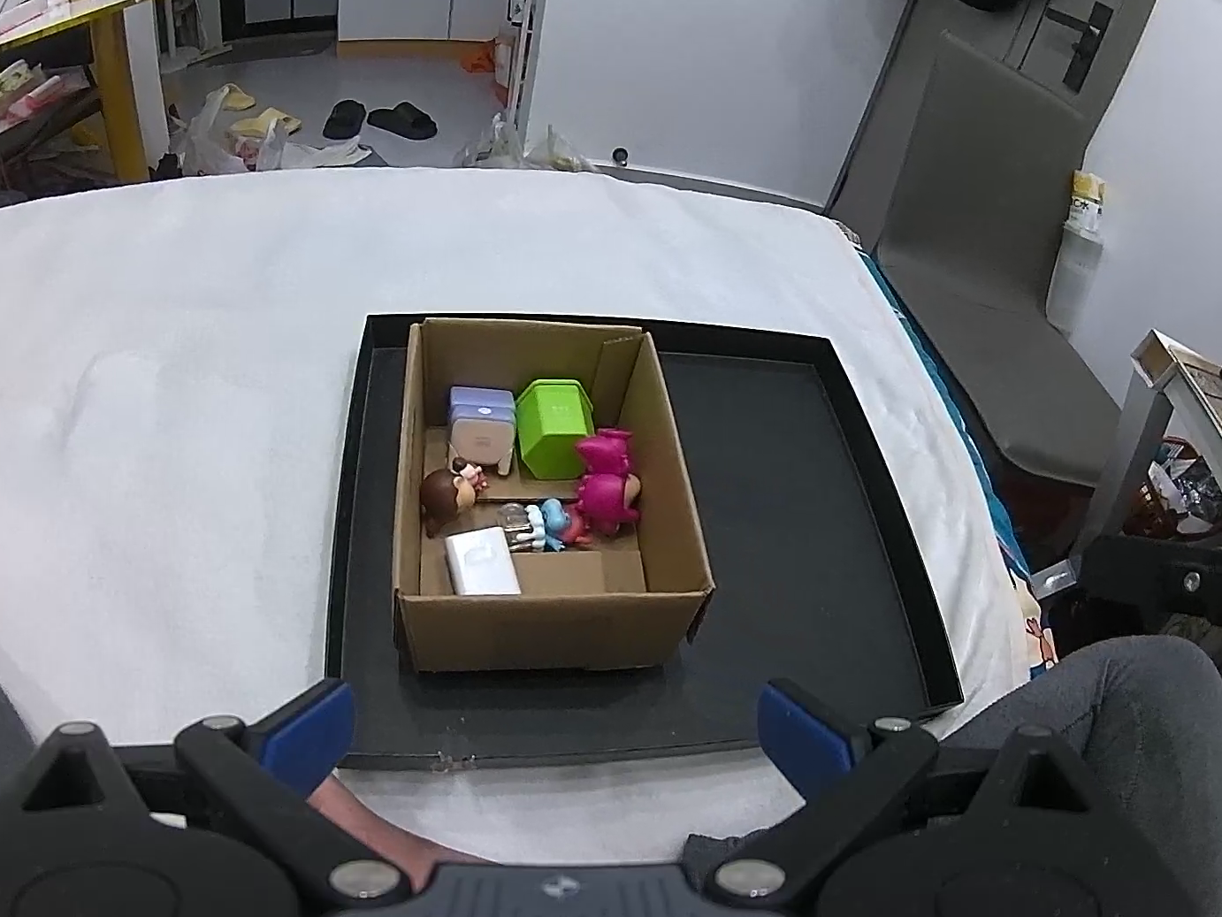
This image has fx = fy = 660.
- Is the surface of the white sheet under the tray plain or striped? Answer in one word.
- Plain
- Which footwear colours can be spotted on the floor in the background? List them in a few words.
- Black and yellow
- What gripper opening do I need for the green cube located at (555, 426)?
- 5 centimeters
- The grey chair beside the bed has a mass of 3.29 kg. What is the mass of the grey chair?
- 3.29 kg
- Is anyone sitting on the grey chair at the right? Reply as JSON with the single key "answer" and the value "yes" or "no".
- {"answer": "no"}
